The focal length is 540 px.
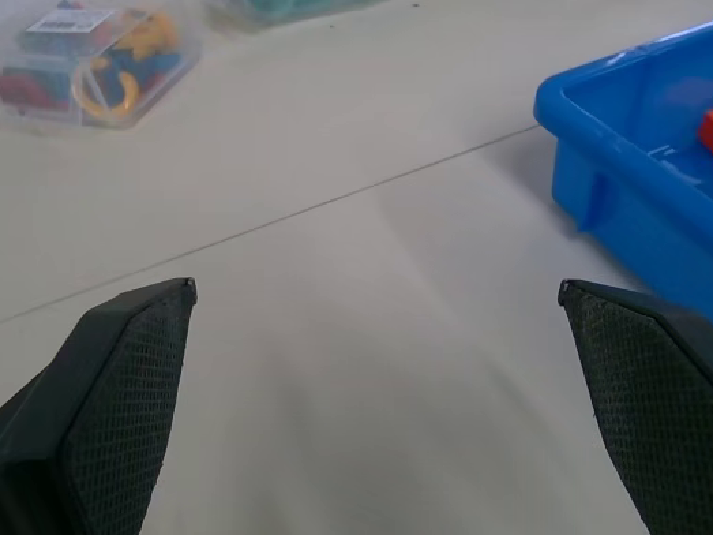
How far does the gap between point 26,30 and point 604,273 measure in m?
0.402

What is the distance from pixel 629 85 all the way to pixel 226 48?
0.304 m

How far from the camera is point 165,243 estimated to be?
27.6 cm

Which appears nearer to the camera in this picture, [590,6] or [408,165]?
[408,165]

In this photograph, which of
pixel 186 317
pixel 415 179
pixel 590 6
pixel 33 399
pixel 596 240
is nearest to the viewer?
pixel 33 399

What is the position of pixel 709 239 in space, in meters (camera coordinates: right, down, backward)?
(0.108, -0.009, -0.168)

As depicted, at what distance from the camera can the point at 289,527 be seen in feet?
0.521

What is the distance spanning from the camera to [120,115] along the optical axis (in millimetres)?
354

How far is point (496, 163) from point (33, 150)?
0.978 ft

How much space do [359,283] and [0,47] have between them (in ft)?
1.038

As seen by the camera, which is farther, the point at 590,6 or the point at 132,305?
the point at 590,6

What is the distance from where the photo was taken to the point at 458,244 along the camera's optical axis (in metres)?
0.256

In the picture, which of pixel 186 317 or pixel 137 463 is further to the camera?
pixel 186 317

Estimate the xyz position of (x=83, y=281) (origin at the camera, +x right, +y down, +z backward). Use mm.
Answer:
(-136, 7, -262)

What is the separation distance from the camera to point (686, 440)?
0.069 m

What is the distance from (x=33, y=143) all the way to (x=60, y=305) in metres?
0.164

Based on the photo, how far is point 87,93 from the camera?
34.3cm

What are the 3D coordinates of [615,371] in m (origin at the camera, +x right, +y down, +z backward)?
(0.041, 0.016, -0.087)

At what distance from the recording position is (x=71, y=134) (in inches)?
14.04

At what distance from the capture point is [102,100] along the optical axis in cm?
34.3

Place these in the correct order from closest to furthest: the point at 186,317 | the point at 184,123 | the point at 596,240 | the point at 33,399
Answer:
1. the point at 33,399
2. the point at 186,317
3. the point at 596,240
4. the point at 184,123

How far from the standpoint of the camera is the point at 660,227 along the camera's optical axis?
0.196 m
